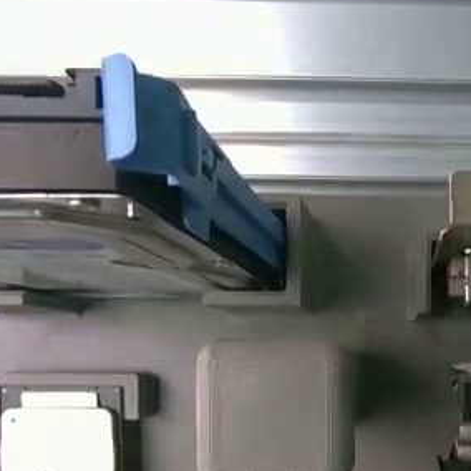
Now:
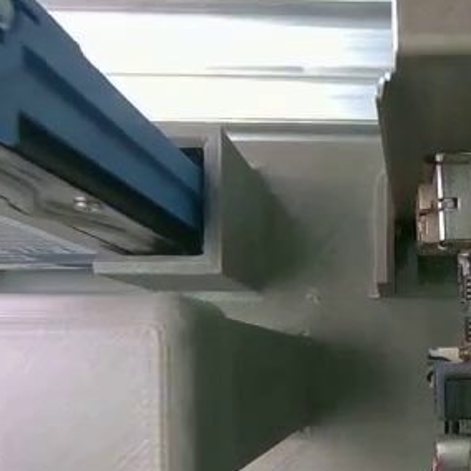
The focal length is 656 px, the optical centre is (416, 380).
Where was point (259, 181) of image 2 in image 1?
[319, 229]
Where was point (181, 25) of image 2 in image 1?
[253, 101]
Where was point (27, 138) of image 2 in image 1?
[210, 232]
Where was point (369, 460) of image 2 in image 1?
[403, 449]
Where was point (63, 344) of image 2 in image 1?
[274, 370]
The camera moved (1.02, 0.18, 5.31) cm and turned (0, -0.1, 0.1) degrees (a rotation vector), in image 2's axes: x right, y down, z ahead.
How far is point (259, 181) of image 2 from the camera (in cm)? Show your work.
Same point in image 1: (319, 229)
Lens distortion: small
Without the rotation = (319, 229) rotated by (0, 0.1, -0.1) degrees = (320, 229)
Shift in x = 320 - 259 = 61 px
Pixels from centre = 320 - 416 = -96 px
Depth = (focal length * move right - pixels from centre * move ahead) / shift = (656 * 1.02 - (-96) * 5.31) / 61 = (669.12 - (-509.76)) / 61 = 1178.88 / 61 = 19.3 cm
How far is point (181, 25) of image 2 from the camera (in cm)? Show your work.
Same point in image 1: (253, 101)
Lens distortion: too large to triangulate
Depth: about 20.9 cm
